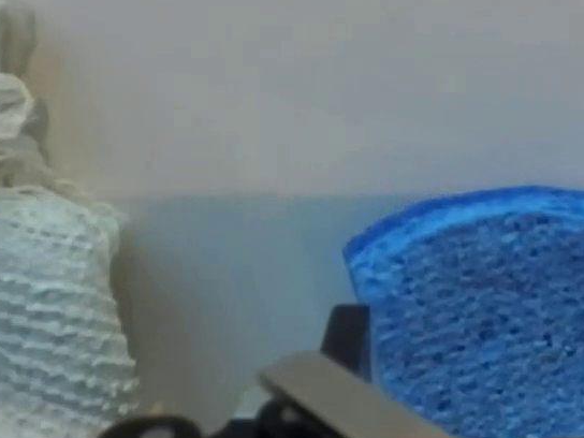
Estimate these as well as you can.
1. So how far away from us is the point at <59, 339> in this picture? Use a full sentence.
Along the camera's viewing axis, the point at <59, 339> is 17.4 cm out.
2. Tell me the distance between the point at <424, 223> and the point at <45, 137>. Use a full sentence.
The 3D distance between the point at <424, 223> and the point at <45, 137> comes to 9.1 cm.
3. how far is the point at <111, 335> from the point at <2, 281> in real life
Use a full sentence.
The point at <2, 281> and the point at <111, 335> are 2.4 cm apart.
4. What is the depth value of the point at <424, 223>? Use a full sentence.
The range from the camera to the point at <424, 223> is 17.5 cm.
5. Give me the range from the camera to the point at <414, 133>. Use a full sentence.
The distance between the lens and the point at <414, 133> is 18.4 cm.
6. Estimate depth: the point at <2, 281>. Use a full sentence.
The point at <2, 281> has a depth from the camera of 17.4 cm.
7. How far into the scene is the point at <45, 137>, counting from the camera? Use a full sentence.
The point at <45, 137> sits 19.7 cm from the camera.
